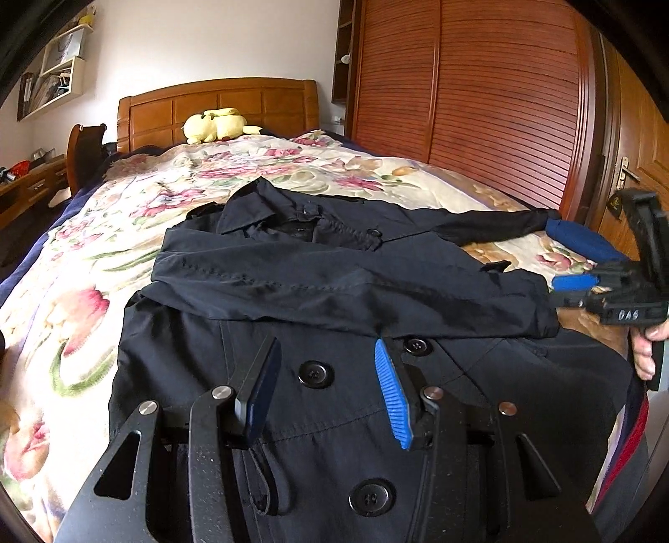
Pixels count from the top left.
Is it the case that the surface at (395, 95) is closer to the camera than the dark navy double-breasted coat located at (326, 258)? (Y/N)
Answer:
N
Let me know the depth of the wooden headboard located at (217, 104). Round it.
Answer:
Its depth is about 126cm.
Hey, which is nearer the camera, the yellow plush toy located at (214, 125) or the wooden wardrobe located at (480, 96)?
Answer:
The wooden wardrobe is closest.
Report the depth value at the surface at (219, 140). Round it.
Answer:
Depth: 120cm.
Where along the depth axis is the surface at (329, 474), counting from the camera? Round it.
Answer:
The surface at (329, 474) sits about 11cm away.
